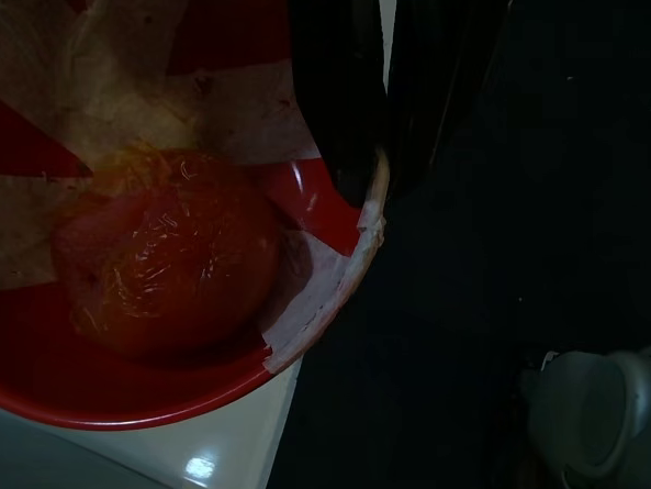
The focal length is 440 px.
What's the z-distance of the point at 366,363 from the camera? Answer in a sentence.

The depth is 626 millimetres.

The tomato located at 166,257 is how far from the camera? Answer in a sentence.

It's about 123 millimetres away.

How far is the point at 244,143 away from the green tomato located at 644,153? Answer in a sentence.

I can't spot any green tomato.

